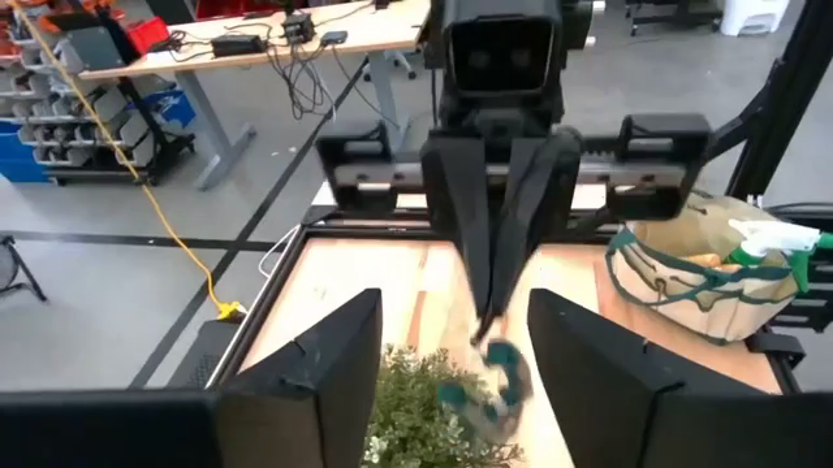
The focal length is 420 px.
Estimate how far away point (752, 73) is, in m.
2.768
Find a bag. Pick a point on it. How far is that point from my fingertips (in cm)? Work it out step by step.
Where the fingertips would meet: at (459, 311), depth: about 11.0 cm
Bag: at (719, 303), depth: about 49.5 cm
Forward = object depth - fingertip depth = 49.5 - 11.0 = 38.5 cm
Right of the fingertips: about 34.5 cm
Down from the fingertips: about 5.9 cm
Total distance = sqrt(forward^2 + right^2 + down^2) = sqrt(38.5^2 + 34.5^2 + 5.9^2) = 52.0 cm
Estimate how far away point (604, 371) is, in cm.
7.1
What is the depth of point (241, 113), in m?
3.461
